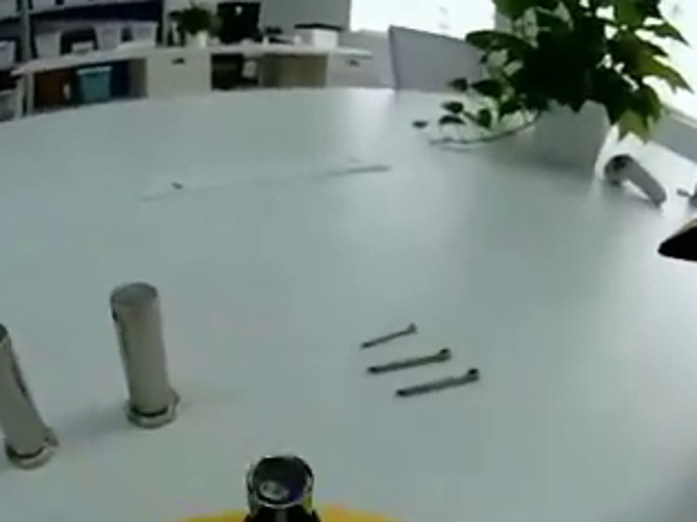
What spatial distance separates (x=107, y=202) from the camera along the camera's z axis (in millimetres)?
395

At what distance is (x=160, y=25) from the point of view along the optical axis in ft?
14.55

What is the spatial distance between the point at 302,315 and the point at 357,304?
38mm

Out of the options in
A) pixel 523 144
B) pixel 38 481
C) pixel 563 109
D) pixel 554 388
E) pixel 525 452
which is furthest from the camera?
pixel 523 144

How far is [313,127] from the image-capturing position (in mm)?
715

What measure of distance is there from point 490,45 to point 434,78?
2.189 ft

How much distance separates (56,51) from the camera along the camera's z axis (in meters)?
3.96

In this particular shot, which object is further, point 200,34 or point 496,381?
point 200,34

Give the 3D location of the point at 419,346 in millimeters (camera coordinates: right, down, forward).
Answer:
(42, 48, 266)

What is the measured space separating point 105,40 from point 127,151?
4.89 m

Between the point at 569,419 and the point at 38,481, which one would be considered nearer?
the point at 38,481

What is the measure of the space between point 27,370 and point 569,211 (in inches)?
22.53

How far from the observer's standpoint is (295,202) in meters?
0.43

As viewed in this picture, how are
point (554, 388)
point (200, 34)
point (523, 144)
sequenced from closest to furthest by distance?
1. point (554, 388)
2. point (523, 144)
3. point (200, 34)

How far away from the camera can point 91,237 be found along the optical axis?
33.2cm

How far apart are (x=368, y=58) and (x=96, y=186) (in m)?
3.15

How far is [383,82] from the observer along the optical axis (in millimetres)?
3620

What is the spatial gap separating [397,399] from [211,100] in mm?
819

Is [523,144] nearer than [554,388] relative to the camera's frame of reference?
No

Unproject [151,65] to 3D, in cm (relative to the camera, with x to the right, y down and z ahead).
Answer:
(-112.4, -120.6, 244.7)

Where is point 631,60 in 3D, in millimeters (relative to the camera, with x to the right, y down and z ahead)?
(494, -345, 638)

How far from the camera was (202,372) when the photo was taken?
22.2 centimetres

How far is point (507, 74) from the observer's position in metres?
0.76
